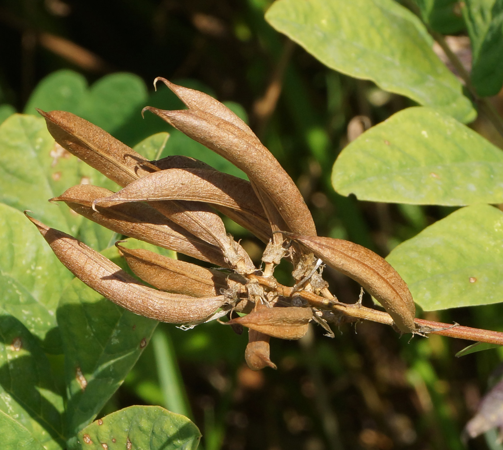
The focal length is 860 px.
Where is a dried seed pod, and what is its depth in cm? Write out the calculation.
Pixel: (125, 283)
Edge pixels: (26, 216), (200, 320)
Size in pixels = sqrt((200 - 26)^2 + (320 - 216)^2) = 203 px
Physical size: about 2.9 cm
Distance = focal length * physical size / size in pixels = 860 * 2.9 / 203 = 12.3 cm
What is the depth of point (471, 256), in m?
0.142
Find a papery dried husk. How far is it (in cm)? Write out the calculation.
Pixel: (129, 171)
Edge pixels: (37, 110), (227, 244)
Size in pixels = sqrt((227 - 37)^2 + (244 - 110)^2) = 232 px
Physical size: about 3.4 cm
Distance = focal length * physical size / size in pixels = 860 * 3.4 / 232 = 12.6 cm
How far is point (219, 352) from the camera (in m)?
0.259
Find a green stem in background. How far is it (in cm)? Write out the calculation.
Pixel: (169, 374)
Edge pixels: (157, 327), (180, 413)
Size in pixels = sqrt((180 - 157)^2 + (413 - 327)^2) = 89 px
Physical size: about 2.0 cm
Distance = focal length * physical size / size in pixels = 860 * 2.0 / 89 = 19.3 cm
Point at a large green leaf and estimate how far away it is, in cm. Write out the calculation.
Pixel: (96, 348)
Edge pixels: (79, 430), (110, 248)
Size in pixels = sqrt((110 - 79)^2 + (430 - 248)^2) = 185 px
Physical size: about 3.3 cm
Distance = focal length * physical size / size in pixels = 860 * 3.3 / 185 = 15.3 cm
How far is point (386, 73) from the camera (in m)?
0.169
